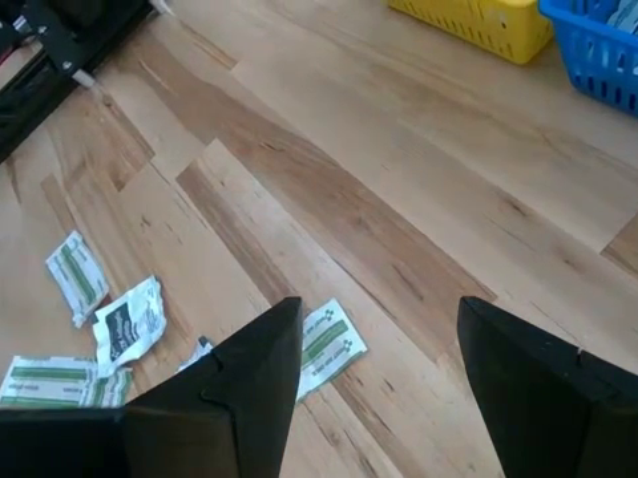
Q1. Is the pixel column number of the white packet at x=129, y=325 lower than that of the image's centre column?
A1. yes

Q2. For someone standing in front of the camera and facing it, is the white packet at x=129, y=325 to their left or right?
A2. right

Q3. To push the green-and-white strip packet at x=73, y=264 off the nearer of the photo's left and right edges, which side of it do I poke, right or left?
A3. right

